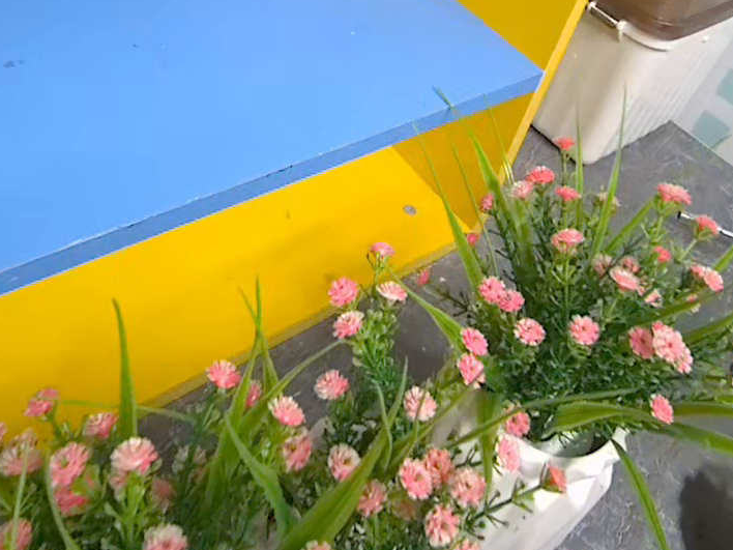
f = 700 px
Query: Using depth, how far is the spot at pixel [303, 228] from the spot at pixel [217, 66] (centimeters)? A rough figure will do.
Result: around 15 cm
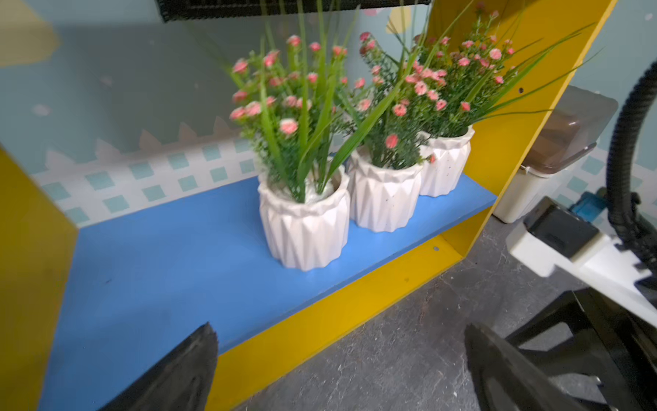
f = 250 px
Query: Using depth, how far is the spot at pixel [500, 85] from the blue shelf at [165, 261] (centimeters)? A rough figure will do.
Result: around 39 cm
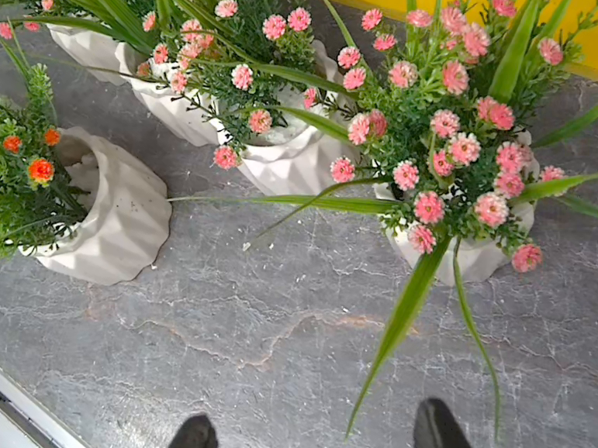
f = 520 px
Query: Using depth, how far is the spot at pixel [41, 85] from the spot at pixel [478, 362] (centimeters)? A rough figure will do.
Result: around 30 cm
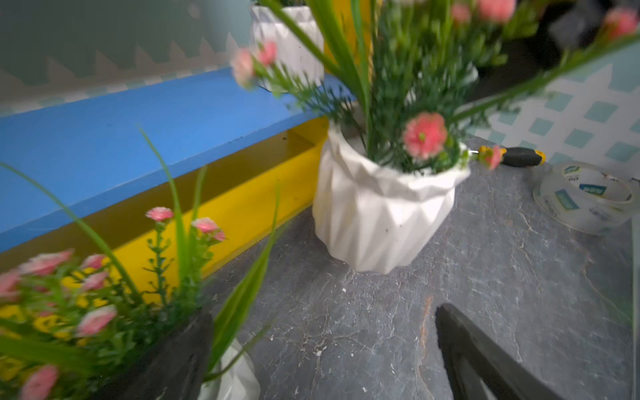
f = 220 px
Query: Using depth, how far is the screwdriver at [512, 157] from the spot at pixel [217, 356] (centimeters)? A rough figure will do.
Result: around 52 cm
